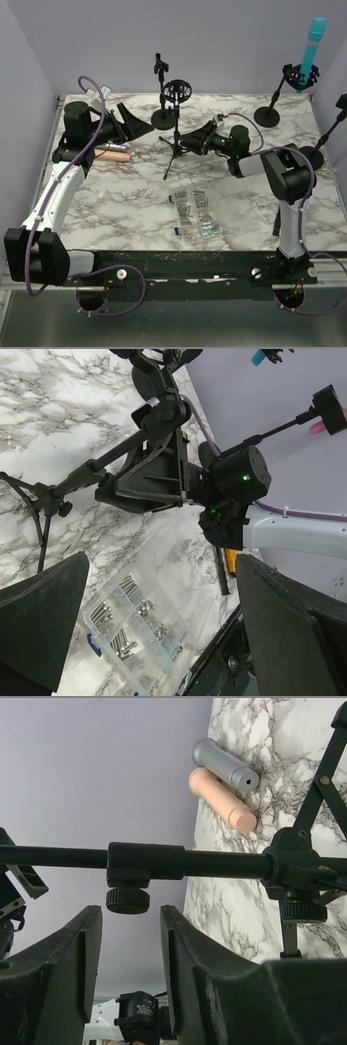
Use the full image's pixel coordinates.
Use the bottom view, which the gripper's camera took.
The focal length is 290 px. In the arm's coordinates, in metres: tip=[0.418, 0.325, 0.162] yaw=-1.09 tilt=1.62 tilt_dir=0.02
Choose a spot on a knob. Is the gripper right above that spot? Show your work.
Knob: pixel (126, 900)
Where the gripper would land: (131, 910)
Error right in the image ~ 0.011 m
Error up in the image ~ -0.009 m, ignoring height (the point only appears above the landing spot because of the viewpoint)
Image right, in the arm's axes = (cos(yaw), sin(yaw)) = (cos(-1.09), sin(-1.09)) = (0.462, -0.887)
Image up, in the arm's axes = (-sin(yaw), cos(yaw)) = (0.887, 0.462)
Move = error right * image right + error up * image up = 0.011 * (0.462, -0.887) + (-0.009) * (0.887, 0.462) = (-0.003, -0.014) m
Goal = tip + move = (0.418, 0.325) + (-0.003, -0.014) = (0.415, 0.311) m
Distance to move = sqrt((-0.003)**2 + (-0.014)**2) = 0.014 m
Lined up (within 0.02 m)? 0.014 < 0.02, so yes
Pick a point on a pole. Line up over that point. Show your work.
Pole: pixel (40, 855)
Where the gripper would land: (131, 910)
Error right in the image ~ 0.021 m, ignoring height (the point only appears left of the landing spot because of the viewpoint)
Error up in the image ~ 0.013 m
Image right, in the arm's axes = (cos(yaw), sin(yaw)) = (cos(-1.09), sin(-1.09)) = (0.462, -0.887)
Image up, in the arm's axes = (-sin(yaw), cos(yaw)) = (0.887, 0.462)
Move = error right * image right + error up * image up = 0.021 * (0.462, -0.887) + 0.013 * (0.887, 0.462) = (0.021, -0.013) m
Goal = tip + move = (0.418, 0.325) + (0.021, -0.013) = (0.439, 0.312) m
Distance to move = sqrt(0.021**2 + (-0.013)**2) = 0.025 m
Lined up already (within 0.02 m)? 0.025 >= 0.02, so no
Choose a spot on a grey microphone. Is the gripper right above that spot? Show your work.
Grey microphone: pixel (223, 764)
Where the gripper would land: (131, 910)
Error right in the image ~ 0.074 m
Error up in the image ~ 0.273 m
Image right, in the arm's axes = (cos(yaw), sin(yaw)) = (cos(-1.09), sin(-1.09)) = (0.462, -0.887)
Image up, in the arm's axes = (-sin(yaw), cos(yaw)) = (0.887, 0.462)
Move = error right * image right + error up * image up = 0.074 * (0.462, -0.887) + 0.273 * (0.887, 0.462) = (0.276, 0.060) m
Goal = tip + move = (0.418, 0.325) + (0.276, 0.060) = (0.694, 0.385) m
Distance to move = sqrt(0.276**2 + 0.060**2) = 0.282 m
Lined up (within 0.02 m)? 0.282 >= 0.02, so no
